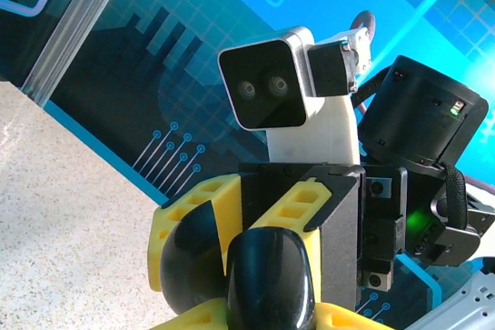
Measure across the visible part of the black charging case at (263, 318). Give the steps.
True size ≈ 1.8 cm
Endpoints: (227, 318), (315, 318)
Size in the image = 315 - 227 = 88 px
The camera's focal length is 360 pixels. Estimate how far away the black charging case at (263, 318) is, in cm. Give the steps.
Distance = focal length · true size / size in the image = 360 · 1.8 / 88 = 7.4 cm
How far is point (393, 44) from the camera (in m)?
0.656
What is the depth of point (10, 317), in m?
0.351
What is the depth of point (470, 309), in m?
0.432
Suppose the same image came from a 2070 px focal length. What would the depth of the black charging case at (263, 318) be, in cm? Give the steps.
Distance = focal length · true size / size in the image = 2070 · 1.8 / 88 = 42.3 cm
